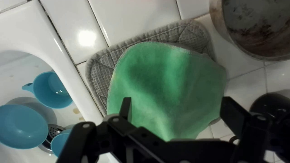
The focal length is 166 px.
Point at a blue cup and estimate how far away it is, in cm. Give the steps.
Location: (53, 90)
Edges: (36, 77), (59, 108)
Size in pixels = √((59 − 36)² + (108 − 77)²) = 39 px
Real size ≈ 8.9 cm
Depth = focal length × real size / size in pixels = 166 × 8.9 / 39 = 37.9 cm
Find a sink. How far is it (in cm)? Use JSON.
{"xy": [60, 66], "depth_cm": 24.0}
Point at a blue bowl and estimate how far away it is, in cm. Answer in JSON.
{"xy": [23, 126], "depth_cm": 45.7}
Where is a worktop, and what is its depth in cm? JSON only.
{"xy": [135, 18], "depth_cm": 22.8}
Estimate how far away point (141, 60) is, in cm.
21.2
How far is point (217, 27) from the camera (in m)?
0.221
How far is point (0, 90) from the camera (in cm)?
43.7
